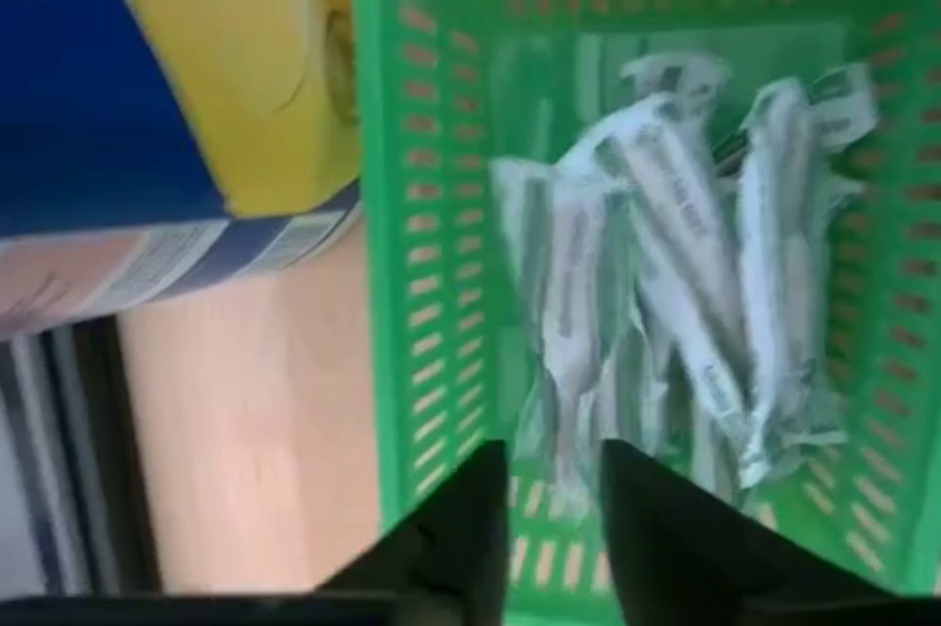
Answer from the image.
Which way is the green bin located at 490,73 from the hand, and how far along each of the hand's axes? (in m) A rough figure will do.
0.01 to the left, 0.07 up, 0.08 forward
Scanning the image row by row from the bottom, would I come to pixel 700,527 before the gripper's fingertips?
yes
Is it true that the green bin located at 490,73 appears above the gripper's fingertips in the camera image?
yes
